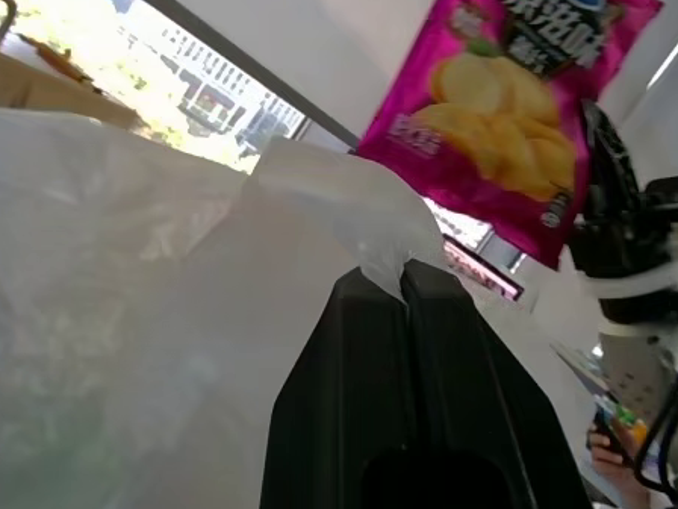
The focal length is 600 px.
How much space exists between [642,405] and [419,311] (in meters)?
0.35

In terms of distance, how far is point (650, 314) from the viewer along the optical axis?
1.124 feet

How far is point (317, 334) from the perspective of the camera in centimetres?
8.1

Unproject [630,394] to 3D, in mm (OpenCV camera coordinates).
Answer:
(182, 88, 376)

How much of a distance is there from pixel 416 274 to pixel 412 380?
0.73 inches

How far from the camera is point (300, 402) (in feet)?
0.23

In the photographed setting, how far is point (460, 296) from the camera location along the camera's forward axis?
0.262ft

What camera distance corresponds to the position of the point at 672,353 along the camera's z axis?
34.7 centimetres

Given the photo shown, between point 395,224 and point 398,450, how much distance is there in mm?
53

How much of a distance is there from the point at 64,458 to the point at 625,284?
0.30 meters

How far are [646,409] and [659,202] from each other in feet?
0.44

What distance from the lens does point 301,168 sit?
0.395 feet

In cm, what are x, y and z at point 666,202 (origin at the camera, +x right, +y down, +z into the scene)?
(17.4, -2.8, 31.7)

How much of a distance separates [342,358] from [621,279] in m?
0.30

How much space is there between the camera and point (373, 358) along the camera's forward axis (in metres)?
0.07

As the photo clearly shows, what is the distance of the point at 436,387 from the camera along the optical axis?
0.219 feet

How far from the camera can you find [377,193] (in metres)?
0.11

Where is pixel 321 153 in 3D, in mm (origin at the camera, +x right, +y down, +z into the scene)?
(-4, -22, 128)
